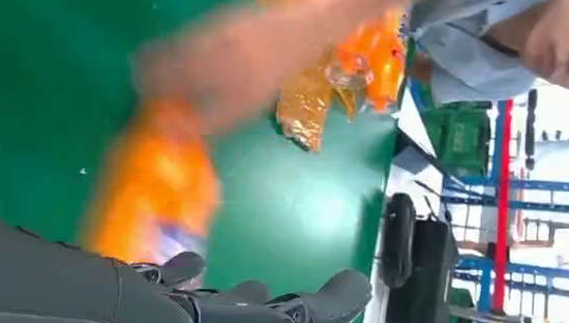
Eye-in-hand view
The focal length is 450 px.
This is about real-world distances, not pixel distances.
Euclidean the spot at pixel (188, 32)–the spot at pixel (215, 277): 23.9 cm.
the spot at pixel (416, 292) depth estimate: 95.5 cm.
the spot at pixel (215, 277) distance from lens: 44.8 cm.
depth of the spot at pixel (212, 256): 43.9 cm.
the spot at pixel (188, 32) z-depth: 39.4 cm.
est. distance the spot at pixel (230, 272) to the spot at pixel (416, 292): 61.1 cm.
